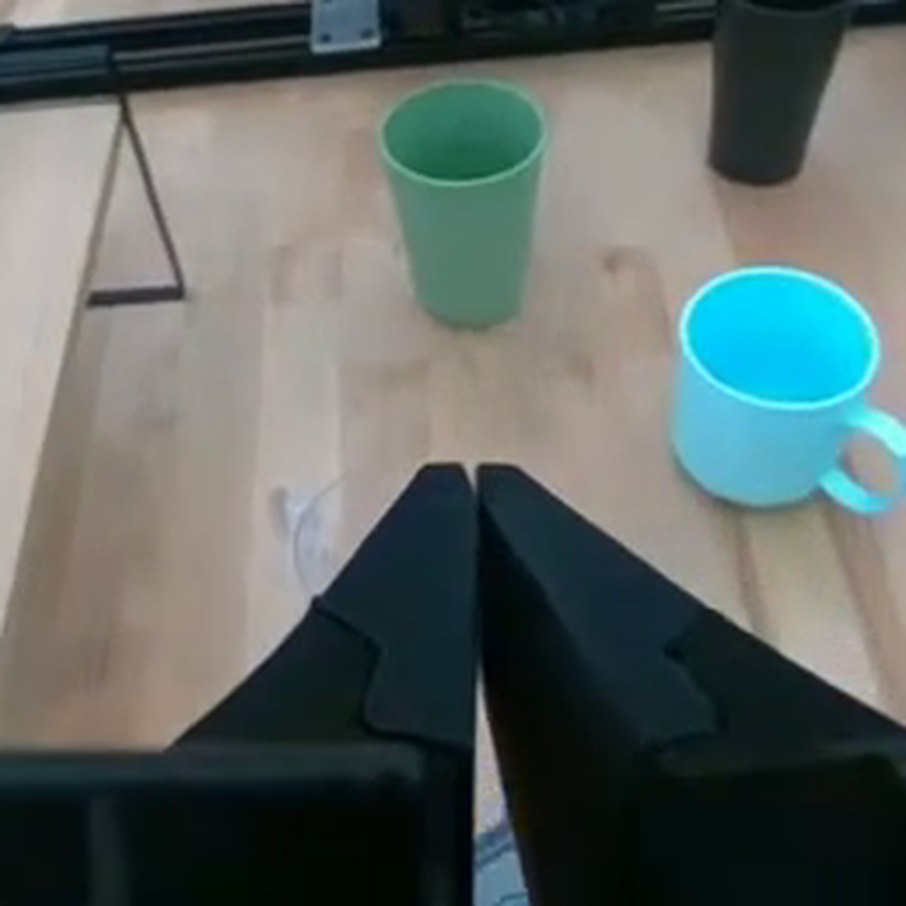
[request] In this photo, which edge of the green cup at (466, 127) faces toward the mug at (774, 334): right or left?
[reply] Right
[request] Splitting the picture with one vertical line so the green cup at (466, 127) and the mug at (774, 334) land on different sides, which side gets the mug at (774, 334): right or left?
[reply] Right
